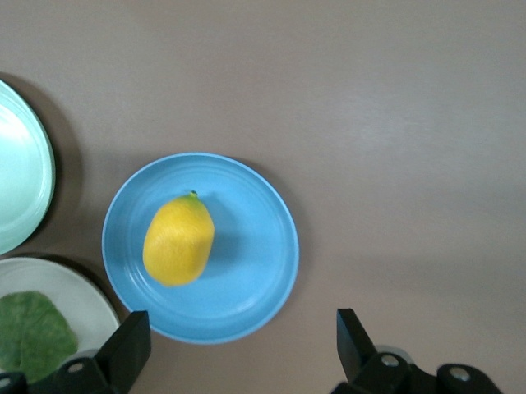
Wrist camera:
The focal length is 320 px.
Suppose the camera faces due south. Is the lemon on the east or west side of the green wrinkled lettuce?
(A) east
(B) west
B
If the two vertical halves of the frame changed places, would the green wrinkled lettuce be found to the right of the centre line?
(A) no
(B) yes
B
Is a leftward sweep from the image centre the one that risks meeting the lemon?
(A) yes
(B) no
A
